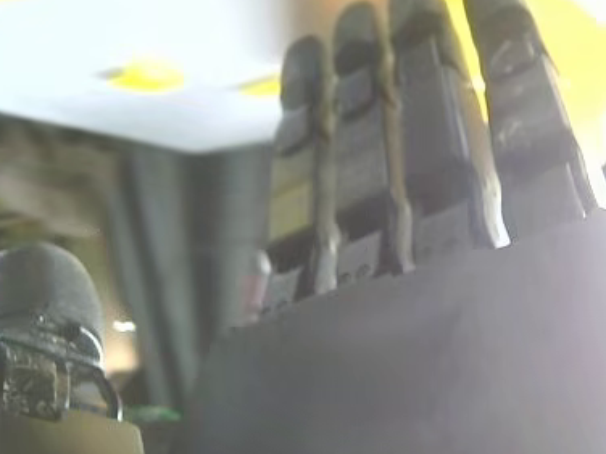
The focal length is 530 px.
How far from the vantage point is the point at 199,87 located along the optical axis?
0.408m

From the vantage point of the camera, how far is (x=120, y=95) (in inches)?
15.47

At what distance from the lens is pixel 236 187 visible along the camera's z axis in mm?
826

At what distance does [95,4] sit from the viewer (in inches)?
9.38

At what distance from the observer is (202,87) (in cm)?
40.9

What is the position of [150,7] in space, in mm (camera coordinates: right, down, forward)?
(-71, -104, 251)

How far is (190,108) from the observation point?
47.8 centimetres

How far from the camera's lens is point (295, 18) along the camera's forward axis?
0.292m

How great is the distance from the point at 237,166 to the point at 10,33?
570 millimetres

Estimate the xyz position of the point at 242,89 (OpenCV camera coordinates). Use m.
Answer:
(-0.049, -0.113, 0.435)

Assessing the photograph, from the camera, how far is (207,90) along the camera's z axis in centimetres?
42.4

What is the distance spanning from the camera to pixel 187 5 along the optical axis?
255 mm

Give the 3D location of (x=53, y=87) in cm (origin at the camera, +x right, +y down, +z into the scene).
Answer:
(-15.8, -8.9, 34.9)
